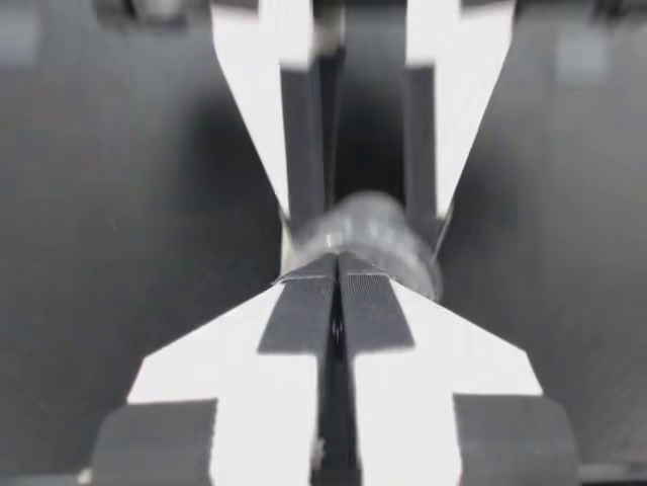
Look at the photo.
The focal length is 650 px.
From the lens, the surface at 117,204 is about 21.6cm away.
From the lens, the surface at 582,324 is about 20.7cm away.
From the lens, the surface at 295,126 is about 15.2cm away.
From the lens, the surface at 628,66 is about 23.8cm away.
From the lens, the surface at 75,396 is about 19.5cm away.
